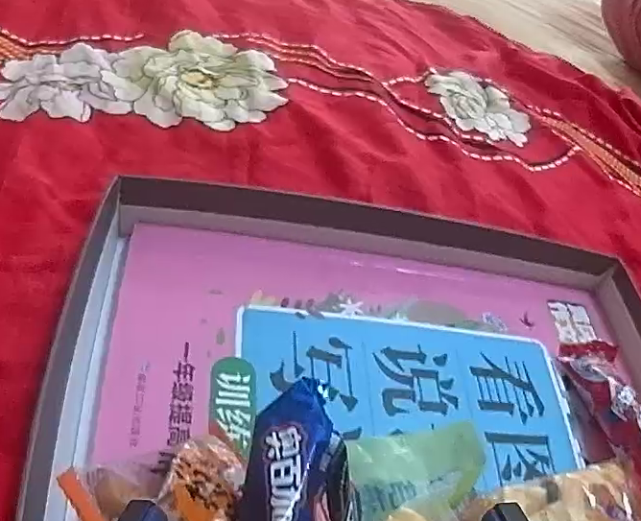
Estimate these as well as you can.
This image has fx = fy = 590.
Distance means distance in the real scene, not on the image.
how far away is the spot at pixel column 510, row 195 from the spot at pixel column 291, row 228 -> 17.4 centimeters.
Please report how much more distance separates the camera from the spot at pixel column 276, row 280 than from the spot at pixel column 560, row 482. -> 8.0 centimeters.
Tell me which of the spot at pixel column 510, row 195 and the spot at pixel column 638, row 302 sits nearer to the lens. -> The spot at pixel column 638, row 302.
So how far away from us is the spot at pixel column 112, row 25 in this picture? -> 43.6 centimeters.
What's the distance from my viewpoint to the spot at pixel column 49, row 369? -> 19.8 centimeters.
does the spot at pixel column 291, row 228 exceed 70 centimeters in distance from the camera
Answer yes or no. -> No.
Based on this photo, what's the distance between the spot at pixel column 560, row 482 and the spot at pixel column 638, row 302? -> 15.6 centimeters.
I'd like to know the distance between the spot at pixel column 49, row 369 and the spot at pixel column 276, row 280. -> 12.8 centimeters.
